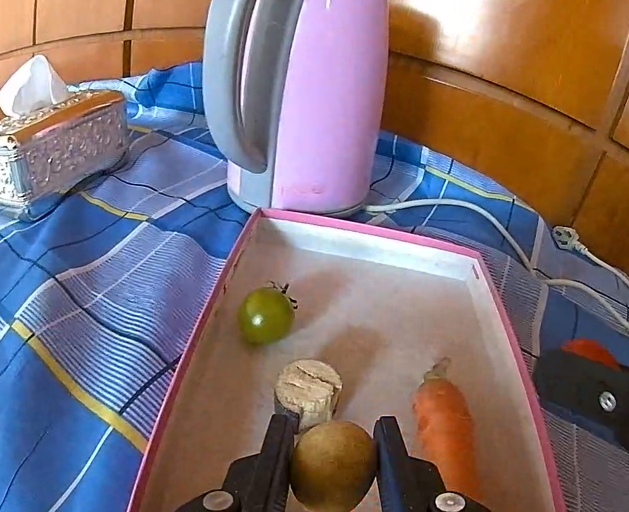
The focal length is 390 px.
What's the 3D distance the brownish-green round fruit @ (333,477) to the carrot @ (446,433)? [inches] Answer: Approximately 3.7 in.
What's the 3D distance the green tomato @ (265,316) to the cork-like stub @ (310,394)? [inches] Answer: Approximately 2.2 in.
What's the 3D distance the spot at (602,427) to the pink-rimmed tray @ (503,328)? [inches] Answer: Approximately 6.1 in.
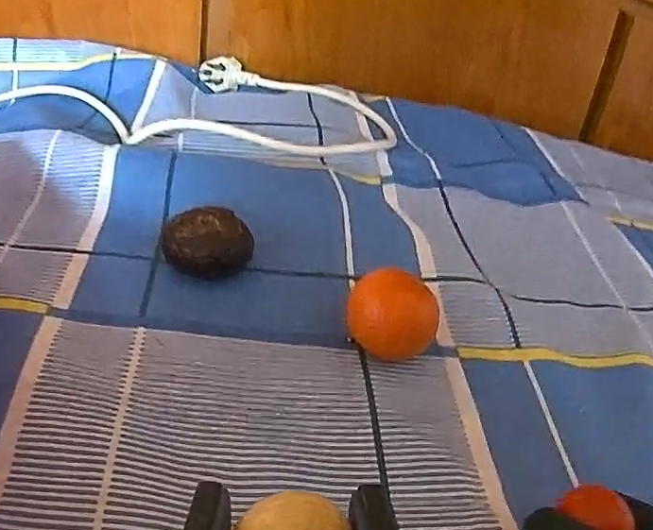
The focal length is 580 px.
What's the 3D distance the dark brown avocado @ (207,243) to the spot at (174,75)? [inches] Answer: Approximately 9.5 in.
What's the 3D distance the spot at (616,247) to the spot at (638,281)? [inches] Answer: Approximately 1.3 in.
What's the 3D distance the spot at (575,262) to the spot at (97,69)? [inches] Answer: Approximately 15.3 in.
